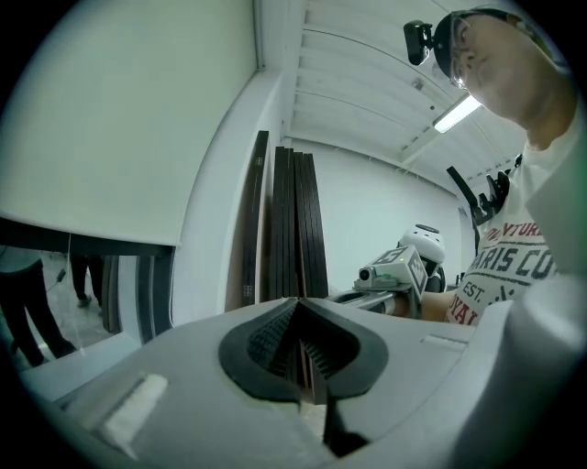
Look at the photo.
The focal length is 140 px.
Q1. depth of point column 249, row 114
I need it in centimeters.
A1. 68.0 cm.

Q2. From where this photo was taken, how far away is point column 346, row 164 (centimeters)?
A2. 182.1 cm.

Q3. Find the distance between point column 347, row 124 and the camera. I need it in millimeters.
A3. 1543 mm.

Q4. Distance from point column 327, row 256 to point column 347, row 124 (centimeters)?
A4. 180.3 cm.

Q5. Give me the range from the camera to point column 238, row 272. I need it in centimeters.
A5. 59.1 cm.

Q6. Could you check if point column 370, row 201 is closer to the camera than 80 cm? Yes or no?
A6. No.

